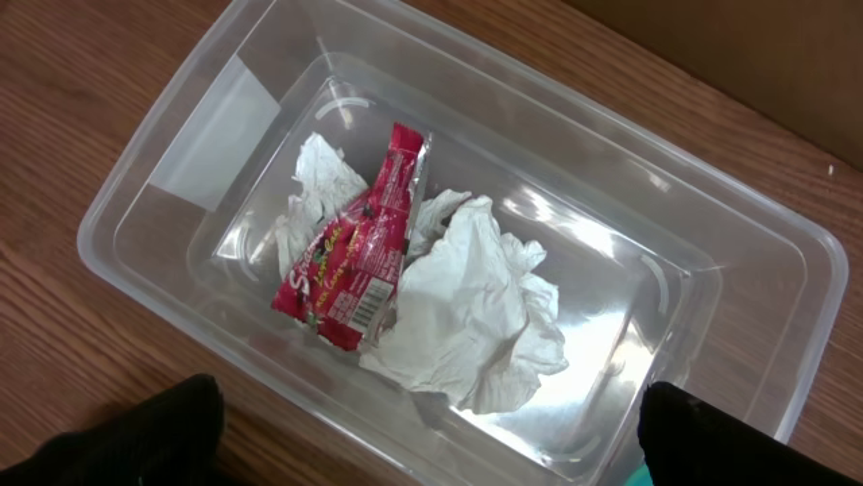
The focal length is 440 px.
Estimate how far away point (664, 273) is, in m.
0.293
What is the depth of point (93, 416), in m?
0.286
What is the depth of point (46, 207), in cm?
30.8
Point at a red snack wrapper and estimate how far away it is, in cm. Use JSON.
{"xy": [337, 289], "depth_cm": 26.4}
